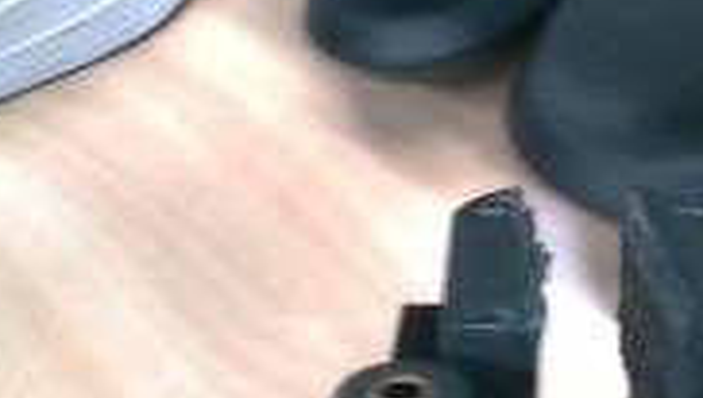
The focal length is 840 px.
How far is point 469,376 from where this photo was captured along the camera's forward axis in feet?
0.25

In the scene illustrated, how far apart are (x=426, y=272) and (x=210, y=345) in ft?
0.21

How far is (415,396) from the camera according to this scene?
0.239 ft

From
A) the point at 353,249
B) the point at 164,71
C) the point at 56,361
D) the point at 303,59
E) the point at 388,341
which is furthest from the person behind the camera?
the point at 164,71

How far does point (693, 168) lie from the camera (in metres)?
0.15

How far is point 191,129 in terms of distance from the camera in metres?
0.30

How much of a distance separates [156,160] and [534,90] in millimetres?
157

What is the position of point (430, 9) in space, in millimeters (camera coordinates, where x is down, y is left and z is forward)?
(-48, -21, 213)

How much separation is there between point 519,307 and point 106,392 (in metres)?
0.19

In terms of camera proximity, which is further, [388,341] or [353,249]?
[353,249]

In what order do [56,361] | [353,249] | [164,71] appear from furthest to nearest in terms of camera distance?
[164,71], [56,361], [353,249]

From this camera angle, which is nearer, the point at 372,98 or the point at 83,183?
the point at 372,98

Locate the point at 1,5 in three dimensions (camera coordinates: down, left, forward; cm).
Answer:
(-7.0, 12.4, 33.5)

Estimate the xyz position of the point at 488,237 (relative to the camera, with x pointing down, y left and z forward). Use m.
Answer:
(0.004, -0.015, 0.092)

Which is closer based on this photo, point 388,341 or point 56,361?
point 388,341

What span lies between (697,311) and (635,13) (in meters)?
0.12

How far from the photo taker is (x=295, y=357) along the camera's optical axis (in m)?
0.22

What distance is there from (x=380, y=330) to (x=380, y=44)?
0.07 meters

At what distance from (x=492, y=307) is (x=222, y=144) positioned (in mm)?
218

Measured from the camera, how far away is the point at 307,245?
9.48 inches

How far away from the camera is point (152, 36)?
0.35 meters

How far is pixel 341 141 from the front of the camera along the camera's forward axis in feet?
0.85

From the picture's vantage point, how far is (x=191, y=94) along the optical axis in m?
0.31
